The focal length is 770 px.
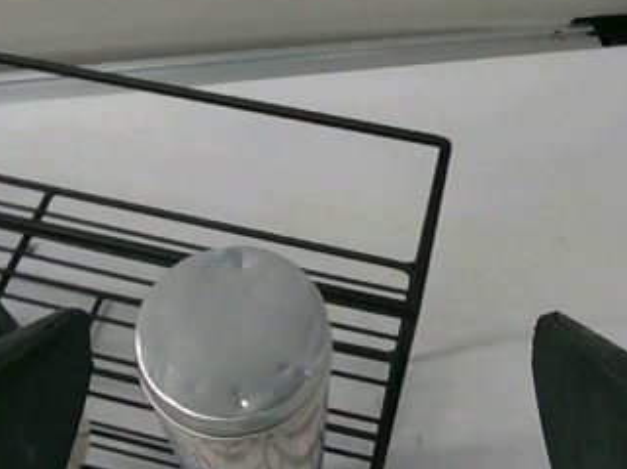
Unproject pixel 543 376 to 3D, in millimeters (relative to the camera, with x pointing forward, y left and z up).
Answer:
(139, -42, -26)

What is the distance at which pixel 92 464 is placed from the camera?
1.598ft

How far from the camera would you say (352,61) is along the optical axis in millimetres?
686

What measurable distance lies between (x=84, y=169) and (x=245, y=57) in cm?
17.7

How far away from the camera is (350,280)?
55.4 centimetres

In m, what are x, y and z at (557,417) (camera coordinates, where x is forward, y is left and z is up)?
(0.130, -0.042, -0.031)

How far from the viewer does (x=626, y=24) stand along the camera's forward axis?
0.71 meters

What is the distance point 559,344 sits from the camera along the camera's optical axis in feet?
0.43

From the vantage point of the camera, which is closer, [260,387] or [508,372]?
[260,387]

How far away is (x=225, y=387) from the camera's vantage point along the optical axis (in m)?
0.22

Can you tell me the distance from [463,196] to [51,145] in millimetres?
332

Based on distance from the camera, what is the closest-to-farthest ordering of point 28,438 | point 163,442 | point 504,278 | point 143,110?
point 28,438, point 163,442, point 504,278, point 143,110

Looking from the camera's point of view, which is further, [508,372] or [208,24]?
[208,24]

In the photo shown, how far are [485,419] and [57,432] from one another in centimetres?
41.1

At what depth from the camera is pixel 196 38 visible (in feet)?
2.21

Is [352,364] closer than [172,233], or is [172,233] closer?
[352,364]

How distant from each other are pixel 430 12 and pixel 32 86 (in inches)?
13.92

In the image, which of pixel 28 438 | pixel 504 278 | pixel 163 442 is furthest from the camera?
pixel 504 278

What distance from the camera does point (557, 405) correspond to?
5.11 inches

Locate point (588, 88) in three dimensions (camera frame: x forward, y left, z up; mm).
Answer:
(656, -239, 126)

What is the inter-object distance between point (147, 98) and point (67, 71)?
1.036 feet

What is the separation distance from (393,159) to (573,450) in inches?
19.83

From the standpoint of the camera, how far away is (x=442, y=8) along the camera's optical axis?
0.68 meters
